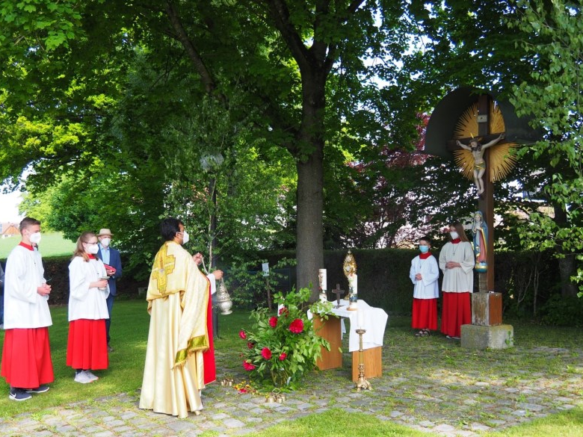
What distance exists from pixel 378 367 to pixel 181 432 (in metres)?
3.10

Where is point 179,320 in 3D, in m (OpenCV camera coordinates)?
(-1.18, 1.08, 6.59)

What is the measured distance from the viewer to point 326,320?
8.59 m

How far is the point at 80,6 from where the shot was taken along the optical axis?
991 cm

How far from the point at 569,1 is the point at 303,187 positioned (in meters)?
6.43

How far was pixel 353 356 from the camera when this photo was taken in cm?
776

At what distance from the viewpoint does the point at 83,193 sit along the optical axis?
18646 mm

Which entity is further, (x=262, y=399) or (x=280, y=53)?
(x=280, y=53)

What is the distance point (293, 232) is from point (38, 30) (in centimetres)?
1052

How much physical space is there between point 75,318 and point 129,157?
23.9 feet

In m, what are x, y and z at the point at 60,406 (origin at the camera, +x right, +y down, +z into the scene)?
(-2.51, 2.04, 6.82)

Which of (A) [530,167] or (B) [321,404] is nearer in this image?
(B) [321,404]

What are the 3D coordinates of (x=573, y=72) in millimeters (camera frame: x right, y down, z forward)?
(2477, -1286, 5433)

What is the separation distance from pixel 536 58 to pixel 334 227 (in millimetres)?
8965

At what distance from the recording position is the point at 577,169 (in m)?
5.77

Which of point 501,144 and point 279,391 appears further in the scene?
point 501,144

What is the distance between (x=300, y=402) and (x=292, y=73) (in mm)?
9213

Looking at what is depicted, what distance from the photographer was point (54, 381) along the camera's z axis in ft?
26.8

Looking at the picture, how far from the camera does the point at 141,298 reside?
22.3 meters

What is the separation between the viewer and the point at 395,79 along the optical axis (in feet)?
45.9

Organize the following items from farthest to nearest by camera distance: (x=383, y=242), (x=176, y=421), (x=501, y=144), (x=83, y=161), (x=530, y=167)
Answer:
(x=383, y=242), (x=83, y=161), (x=530, y=167), (x=501, y=144), (x=176, y=421)

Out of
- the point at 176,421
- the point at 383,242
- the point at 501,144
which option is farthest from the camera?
the point at 383,242

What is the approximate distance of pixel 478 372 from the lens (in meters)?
8.20
